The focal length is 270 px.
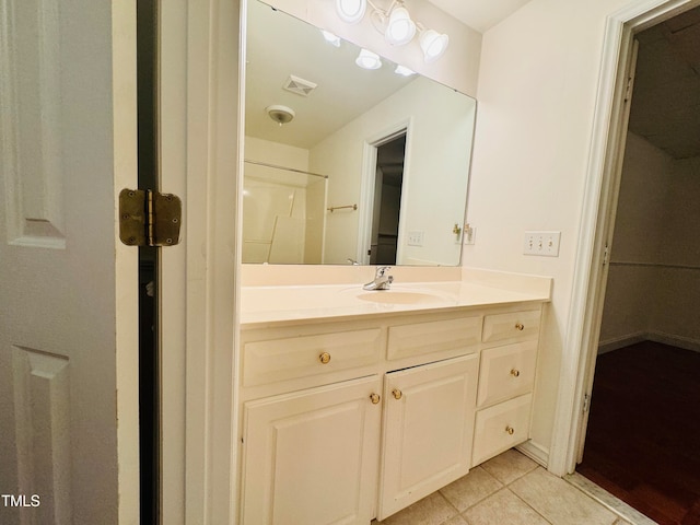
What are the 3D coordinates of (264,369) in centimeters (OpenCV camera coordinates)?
(-20, 25, 65)

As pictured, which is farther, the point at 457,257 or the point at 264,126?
the point at 457,257

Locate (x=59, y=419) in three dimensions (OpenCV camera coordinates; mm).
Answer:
(-459, 248, 432)

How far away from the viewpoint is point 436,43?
1316 millimetres

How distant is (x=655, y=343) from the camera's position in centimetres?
296

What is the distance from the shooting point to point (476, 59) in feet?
5.06

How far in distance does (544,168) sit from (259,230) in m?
1.31

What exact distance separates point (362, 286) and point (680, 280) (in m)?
3.84

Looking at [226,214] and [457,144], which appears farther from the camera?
[457,144]

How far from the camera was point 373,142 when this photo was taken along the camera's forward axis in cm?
140

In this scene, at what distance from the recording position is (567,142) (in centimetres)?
118

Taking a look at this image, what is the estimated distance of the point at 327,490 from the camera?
759 millimetres

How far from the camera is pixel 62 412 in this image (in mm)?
429

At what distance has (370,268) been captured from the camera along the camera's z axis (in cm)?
140

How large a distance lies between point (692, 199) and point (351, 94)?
152 inches

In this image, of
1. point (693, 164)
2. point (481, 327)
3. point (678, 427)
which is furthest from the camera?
point (693, 164)

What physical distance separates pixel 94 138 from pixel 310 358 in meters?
0.59

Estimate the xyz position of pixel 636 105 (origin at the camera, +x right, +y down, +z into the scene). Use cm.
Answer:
(215, -118, 205)

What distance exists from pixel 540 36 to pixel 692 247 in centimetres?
325

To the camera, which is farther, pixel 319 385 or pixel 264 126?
pixel 264 126

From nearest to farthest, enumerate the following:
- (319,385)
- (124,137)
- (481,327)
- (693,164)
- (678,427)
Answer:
1. (124,137)
2. (319,385)
3. (481,327)
4. (678,427)
5. (693,164)

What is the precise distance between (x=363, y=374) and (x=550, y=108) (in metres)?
1.41

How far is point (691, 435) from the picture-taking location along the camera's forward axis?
1.48 metres
